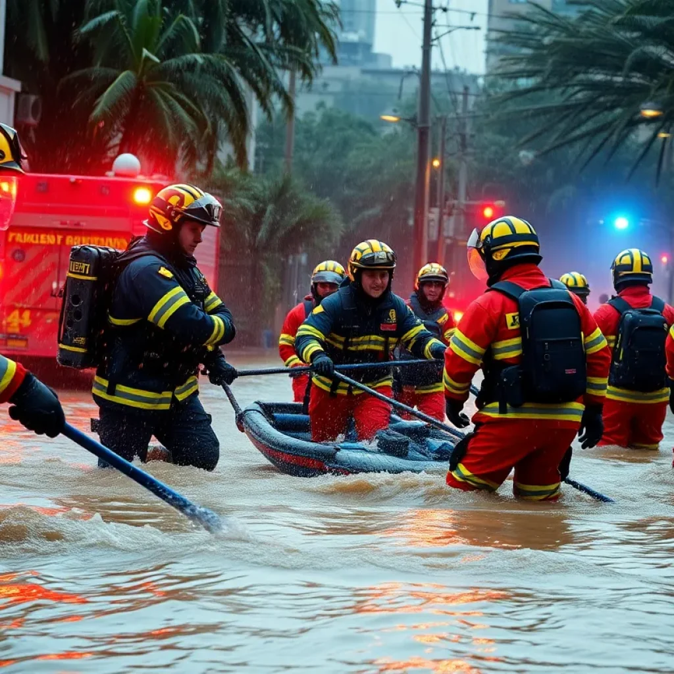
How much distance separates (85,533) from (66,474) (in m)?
2.18

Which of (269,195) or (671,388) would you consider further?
(269,195)

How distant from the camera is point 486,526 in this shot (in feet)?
20.2

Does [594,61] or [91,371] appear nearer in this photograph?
[91,371]

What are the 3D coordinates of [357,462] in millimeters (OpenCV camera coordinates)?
(121, 758, 8055)

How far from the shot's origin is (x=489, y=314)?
6418mm

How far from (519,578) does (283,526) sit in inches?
55.9

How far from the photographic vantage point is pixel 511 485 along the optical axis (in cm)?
767

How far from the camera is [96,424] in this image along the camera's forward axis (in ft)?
23.8

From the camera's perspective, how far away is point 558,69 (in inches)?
1065

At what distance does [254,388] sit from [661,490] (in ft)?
37.2

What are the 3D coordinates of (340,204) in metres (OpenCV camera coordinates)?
(0.18, -6.44, 64.69)

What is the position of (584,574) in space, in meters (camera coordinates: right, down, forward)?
(0.97, 0.93, 5.23)

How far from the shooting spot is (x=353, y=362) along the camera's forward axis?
29.7ft

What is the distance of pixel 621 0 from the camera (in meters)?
26.9

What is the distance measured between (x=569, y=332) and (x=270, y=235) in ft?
85.9

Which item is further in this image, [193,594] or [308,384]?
[308,384]

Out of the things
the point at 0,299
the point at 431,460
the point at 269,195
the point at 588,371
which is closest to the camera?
the point at 588,371

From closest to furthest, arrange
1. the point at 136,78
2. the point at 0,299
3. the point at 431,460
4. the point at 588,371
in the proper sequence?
the point at 588,371
the point at 431,460
the point at 0,299
the point at 136,78

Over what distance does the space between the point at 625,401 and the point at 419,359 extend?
2.02 meters

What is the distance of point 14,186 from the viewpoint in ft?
35.6

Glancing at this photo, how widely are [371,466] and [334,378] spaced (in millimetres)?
657

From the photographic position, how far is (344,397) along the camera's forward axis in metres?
8.85
